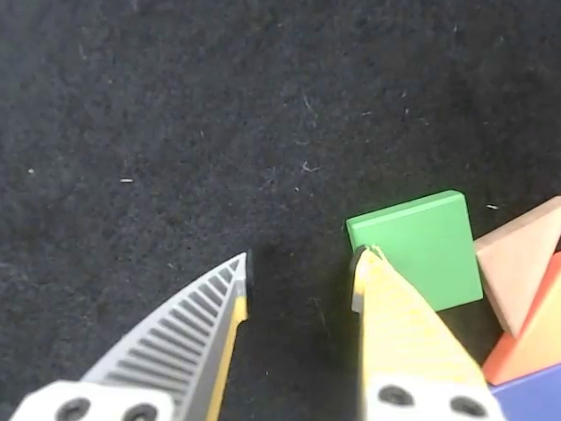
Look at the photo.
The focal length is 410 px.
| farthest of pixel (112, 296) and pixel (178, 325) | pixel (112, 296) |
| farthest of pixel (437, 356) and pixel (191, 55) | pixel (191, 55) |
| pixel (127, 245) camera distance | 12.2 cm |
